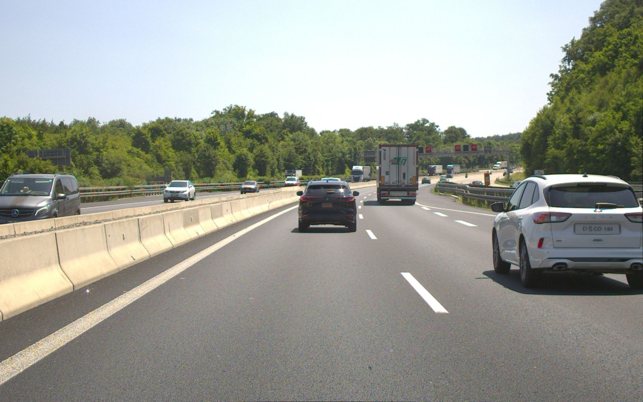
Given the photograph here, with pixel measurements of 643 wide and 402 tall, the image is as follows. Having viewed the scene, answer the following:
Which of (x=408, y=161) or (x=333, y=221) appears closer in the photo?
(x=333, y=221)

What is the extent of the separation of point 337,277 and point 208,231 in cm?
1318

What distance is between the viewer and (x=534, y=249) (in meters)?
16.6

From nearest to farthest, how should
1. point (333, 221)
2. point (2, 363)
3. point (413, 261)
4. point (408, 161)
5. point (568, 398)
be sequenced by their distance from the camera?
point (568, 398) < point (2, 363) < point (413, 261) < point (333, 221) < point (408, 161)

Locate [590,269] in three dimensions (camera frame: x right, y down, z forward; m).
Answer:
(3.44, 0.92, 14.57)

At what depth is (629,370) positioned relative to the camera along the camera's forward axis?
951 centimetres

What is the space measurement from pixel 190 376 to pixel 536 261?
27.5 feet

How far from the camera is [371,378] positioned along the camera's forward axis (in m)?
8.99

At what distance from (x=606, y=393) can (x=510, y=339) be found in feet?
9.28

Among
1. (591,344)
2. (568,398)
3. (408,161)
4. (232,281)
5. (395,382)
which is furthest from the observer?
(408,161)

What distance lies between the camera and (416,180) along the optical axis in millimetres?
74593

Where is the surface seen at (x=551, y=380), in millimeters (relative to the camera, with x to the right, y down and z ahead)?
(1807, 1423, 8945)

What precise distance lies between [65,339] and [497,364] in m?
4.16

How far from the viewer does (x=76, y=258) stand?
53.6ft

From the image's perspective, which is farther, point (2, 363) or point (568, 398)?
point (2, 363)

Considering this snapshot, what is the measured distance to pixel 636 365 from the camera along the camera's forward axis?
969cm

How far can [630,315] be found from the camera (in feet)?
44.5

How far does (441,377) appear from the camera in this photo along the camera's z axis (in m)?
9.23

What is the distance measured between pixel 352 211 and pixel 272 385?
25.5 meters

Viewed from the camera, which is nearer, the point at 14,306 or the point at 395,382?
the point at 395,382

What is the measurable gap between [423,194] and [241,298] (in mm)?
60122

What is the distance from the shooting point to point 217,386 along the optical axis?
861 cm

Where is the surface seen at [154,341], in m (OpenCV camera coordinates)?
(-1.57, 1.37, 10.94)
